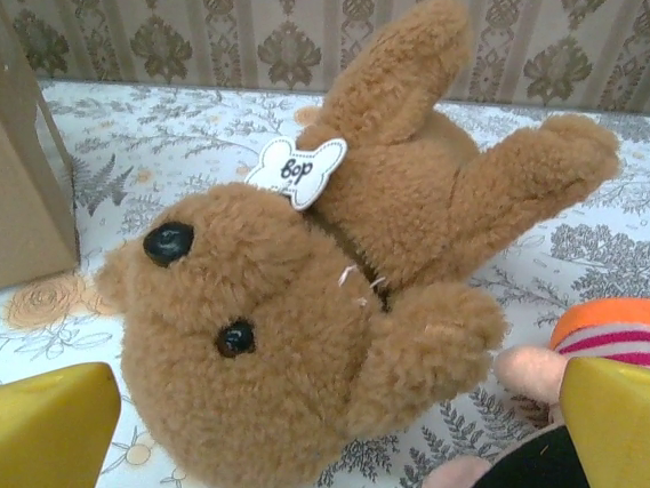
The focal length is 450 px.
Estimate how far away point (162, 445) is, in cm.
15.8
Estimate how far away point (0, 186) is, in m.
0.233
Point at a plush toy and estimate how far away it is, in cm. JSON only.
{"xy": [304, 313], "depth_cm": 15.9}
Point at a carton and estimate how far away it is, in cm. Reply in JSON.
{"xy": [19, 213], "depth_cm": 24.6}
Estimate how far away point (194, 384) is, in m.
0.145
